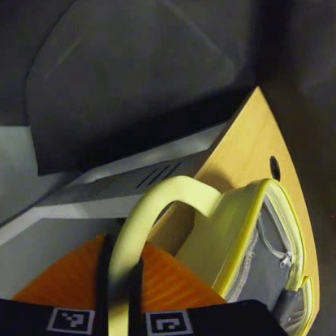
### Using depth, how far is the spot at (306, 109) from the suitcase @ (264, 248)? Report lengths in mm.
approximately 355 mm

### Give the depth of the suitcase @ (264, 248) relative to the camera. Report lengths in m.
approximately 0.298 m

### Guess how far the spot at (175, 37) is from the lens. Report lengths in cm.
approximately 47.4 cm

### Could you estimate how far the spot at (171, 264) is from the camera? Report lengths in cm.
approximately 11.5 cm

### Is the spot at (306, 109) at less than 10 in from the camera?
no

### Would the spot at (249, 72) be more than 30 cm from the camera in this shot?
yes

